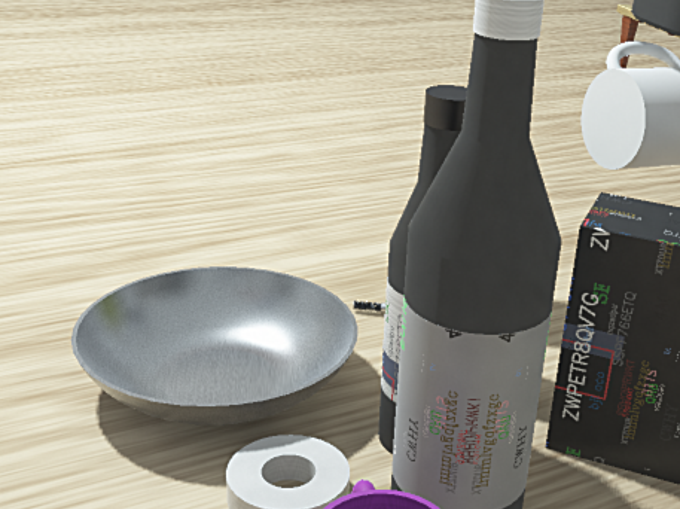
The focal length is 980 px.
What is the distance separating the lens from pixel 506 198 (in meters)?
0.446

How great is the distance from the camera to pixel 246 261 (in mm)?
871

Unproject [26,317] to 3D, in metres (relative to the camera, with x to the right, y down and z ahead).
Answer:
(-0.240, 0.049, 0.769)

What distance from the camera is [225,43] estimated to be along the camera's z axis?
5.181 feet

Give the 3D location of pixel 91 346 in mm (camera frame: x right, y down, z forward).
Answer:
(-167, 62, 674)

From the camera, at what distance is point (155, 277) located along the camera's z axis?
739 mm

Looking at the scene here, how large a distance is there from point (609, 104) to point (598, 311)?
0.208m

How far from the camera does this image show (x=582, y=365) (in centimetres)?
59.5

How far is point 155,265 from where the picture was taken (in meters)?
0.858

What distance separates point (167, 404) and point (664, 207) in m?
0.324

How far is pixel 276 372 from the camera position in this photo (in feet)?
2.293

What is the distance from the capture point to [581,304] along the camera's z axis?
1.904 feet

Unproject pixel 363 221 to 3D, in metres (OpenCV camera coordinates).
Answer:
(0.023, -0.033, 0.961)

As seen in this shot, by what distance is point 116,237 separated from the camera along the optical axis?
2.977 ft
